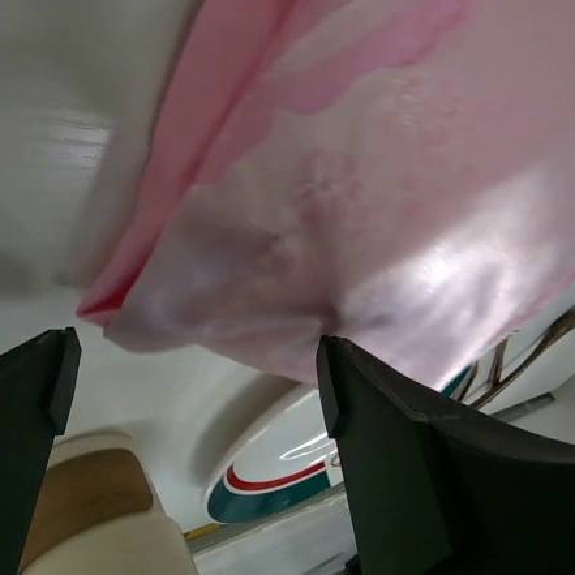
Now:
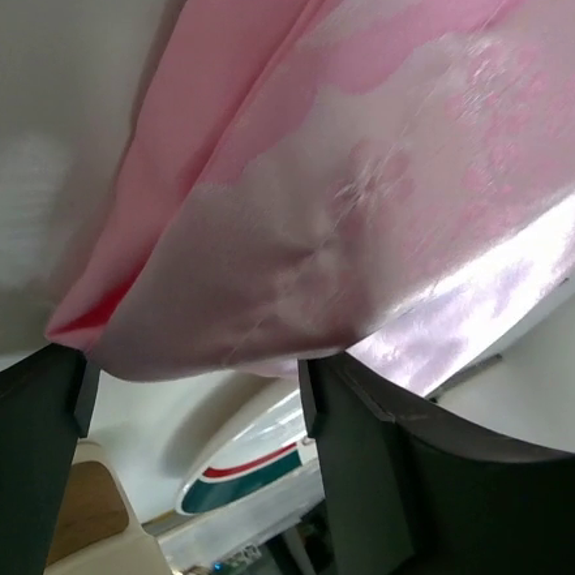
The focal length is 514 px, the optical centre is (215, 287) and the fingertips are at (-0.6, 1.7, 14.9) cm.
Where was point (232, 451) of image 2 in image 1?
[259, 464]
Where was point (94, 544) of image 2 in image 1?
[121, 516]
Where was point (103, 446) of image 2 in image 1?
[134, 439]
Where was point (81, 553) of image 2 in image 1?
[108, 523]
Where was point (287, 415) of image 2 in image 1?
[316, 435]
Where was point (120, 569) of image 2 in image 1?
[142, 543]
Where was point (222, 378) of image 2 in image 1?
[247, 380]
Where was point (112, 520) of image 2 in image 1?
[139, 499]
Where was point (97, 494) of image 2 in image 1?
[126, 477]
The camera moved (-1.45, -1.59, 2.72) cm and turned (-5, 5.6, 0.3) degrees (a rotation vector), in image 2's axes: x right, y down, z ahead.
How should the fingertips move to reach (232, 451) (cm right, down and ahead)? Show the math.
Same point in image 1: (259, 464)
Lens distortion: small
Without the rotation = (259, 464) rotated by (5, -5.6, -0.3) degrees = (209, 415)
Shift in y = 415 − 451 = -36 px
Pixels from centre = 415 − 287 = 128 px
Depth = (focal length × move down − pixels from centre × move ahead) / shift = (514 × (-1.59) − 128 × 2.72) / (-36) = (-817.26 − 348.16) / (-36) = -1165.42 / (-36) = 32.4 cm
Right of the camera = (x − centre x) × depth / focal length = (232 − 215) × 32.4 / 514 = 1.1 cm
Down from the camera = (y − centre y) × depth / focal length = (451 − 287) × 32.4 / 514 = 10.3 cm
Offset = (right, down, depth) − fingertips = (1.1, 10.3, 32.4) − (-0.6, 1.7, 14.9) = (1.7, 8.6, 17.5) cm
Between the fingers? no
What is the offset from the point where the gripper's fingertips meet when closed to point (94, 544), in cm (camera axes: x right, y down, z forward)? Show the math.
Same point in image 1: (121, 516)
Lens distortion: small
Without the rotation = (121, 516) rotated by (5, -5.6, -0.3) degrees = (73, 469)
Shift in y = 469 − 544 = -75 px
Pixels from centre = 469 − 287 = 182 px
Depth = (focal length × move down − pixels from centre × move ahead) / shift = (514 × (-1.59) − 182 × 2.72) / (-75) = (-817.26 − 495.04) / (-75) = -1312.3 / (-75) = 17.5 cm
Right of the camera = (x − centre x) × depth / focal length = (94 − 215) × 17.5 / 514 = -4.1 cm
Down from the camera = (y − centre y) × depth / focal length = (544 − 287) × 17.5 / 514 = 8.8 cm
Offset = (right, down, depth) − fingertips = (-4.1, 8.8, 17.5) − (-0.6, 1.7, 14.9) = (-3.5, 7.1, 2.6) cm
Between the fingers? no
